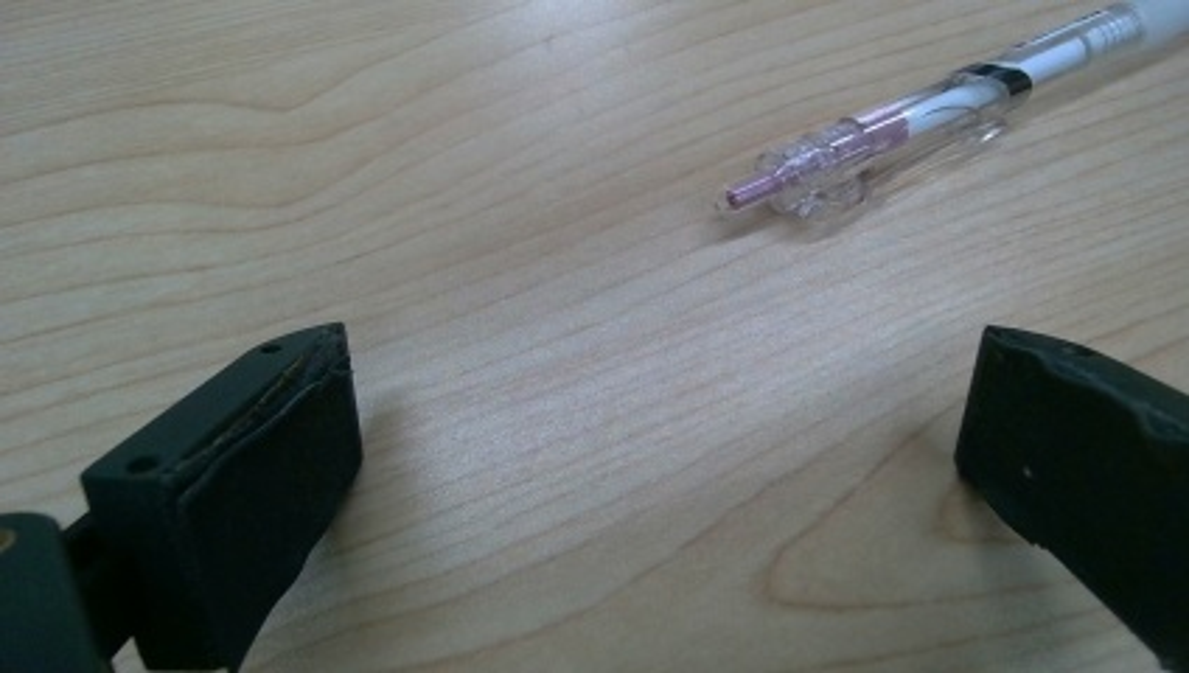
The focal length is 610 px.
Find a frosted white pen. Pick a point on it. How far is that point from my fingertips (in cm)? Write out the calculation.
Where the fingertips would meet: pixel (646, 377), depth ≈ 11.4 cm
Frosted white pen: pixel (814, 175), depth ≈ 10.7 cm
Ahead = object depth - fingertip depth = 10.7 - 11.4 = -0.7 cm
Right of the fingertips ≈ 2.9 cm
Down from the fingertips ≈ -3.6 cm
Total distance = √(ahead² + right² + down²) = √((-0.7)² + 2.9² + (-3.6)²) = 4.7 cm
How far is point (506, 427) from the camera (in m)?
0.098
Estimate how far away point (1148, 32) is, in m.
0.123
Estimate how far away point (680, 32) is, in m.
0.134
